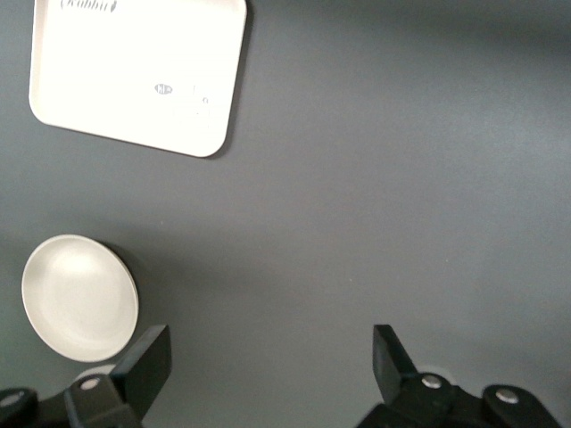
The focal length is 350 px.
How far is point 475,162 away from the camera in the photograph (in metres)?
0.419

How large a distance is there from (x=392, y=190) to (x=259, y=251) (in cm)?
19.7

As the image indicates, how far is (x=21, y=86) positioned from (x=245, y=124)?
0.352 meters

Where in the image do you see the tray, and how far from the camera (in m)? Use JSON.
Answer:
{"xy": [135, 77], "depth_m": 0.476}

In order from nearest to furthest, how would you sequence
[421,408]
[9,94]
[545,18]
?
[421,408]
[545,18]
[9,94]

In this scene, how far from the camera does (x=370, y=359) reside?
1.569 feet

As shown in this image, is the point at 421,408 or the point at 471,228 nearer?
the point at 421,408

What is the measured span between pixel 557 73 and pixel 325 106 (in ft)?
0.871

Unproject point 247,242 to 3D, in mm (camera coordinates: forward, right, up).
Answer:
(484, -56, -37)

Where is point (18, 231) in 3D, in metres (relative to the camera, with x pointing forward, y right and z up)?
(0.551, -0.434, -0.026)

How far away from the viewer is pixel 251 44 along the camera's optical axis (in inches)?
17.55

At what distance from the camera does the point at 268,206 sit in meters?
0.472

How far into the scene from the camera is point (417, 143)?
42.7 cm

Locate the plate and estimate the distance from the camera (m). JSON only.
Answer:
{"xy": [78, 298], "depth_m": 0.541}

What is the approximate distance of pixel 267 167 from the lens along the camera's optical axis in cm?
46.4

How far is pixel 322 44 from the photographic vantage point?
431 mm

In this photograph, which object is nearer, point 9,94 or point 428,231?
point 428,231

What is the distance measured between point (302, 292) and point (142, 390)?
367 millimetres

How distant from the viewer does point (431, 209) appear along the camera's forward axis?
1.430ft
